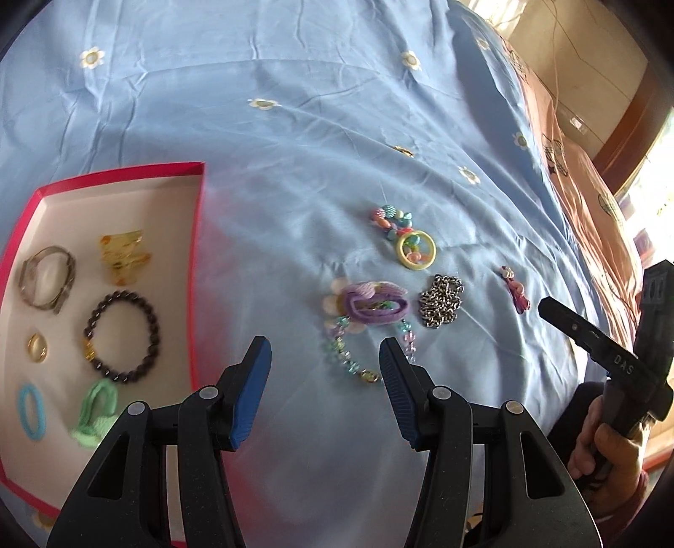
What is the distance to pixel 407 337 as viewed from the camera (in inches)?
7.24

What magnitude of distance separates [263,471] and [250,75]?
1.575ft

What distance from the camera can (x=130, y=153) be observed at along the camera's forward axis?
0.214 meters

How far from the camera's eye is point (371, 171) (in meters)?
0.269

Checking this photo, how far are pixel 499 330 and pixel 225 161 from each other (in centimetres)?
31.7

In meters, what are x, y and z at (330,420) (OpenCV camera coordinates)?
(0.003, 0.085, 0.138)

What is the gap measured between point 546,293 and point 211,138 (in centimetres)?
45.8

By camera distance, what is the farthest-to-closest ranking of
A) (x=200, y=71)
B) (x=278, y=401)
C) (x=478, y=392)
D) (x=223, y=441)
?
(x=200, y=71) > (x=478, y=392) > (x=278, y=401) > (x=223, y=441)

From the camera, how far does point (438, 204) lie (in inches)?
10.69

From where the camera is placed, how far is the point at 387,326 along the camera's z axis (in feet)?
0.612

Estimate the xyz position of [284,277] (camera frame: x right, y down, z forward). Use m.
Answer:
(-0.030, 0.000, 0.188)

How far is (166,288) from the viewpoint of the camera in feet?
0.525

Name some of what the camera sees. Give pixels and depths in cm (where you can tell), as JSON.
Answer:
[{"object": "ring", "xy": [36, 347]}, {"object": "purple hair tie", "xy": [375, 306]}, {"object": "watch", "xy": [46, 280]}, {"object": "blue sheet", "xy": [295, 126], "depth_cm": 28.3}, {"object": "yellow clip", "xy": [125, 255], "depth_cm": 14.4}, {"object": "dark bead bracelet", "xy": [121, 336]}]

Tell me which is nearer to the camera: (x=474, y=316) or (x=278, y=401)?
(x=278, y=401)

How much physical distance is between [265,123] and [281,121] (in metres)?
0.021

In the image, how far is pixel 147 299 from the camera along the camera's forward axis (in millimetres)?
152

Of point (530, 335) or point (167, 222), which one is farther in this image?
point (530, 335)

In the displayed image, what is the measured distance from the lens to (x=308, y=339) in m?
0.167
